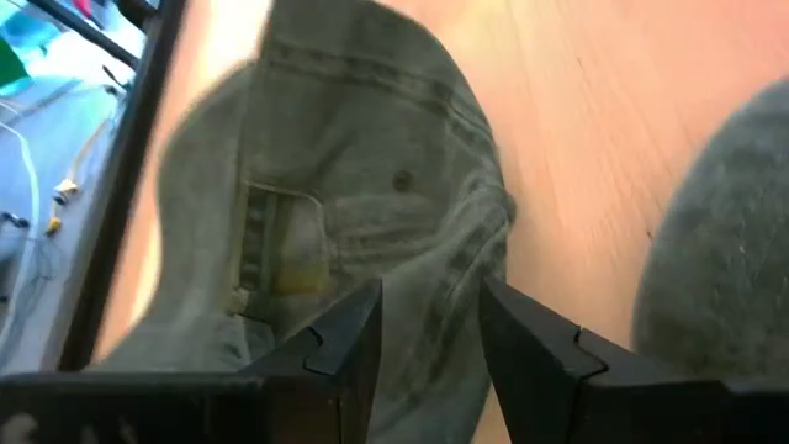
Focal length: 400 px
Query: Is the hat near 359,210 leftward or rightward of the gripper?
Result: Left.
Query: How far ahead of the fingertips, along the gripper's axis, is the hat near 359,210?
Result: 7.8cm.
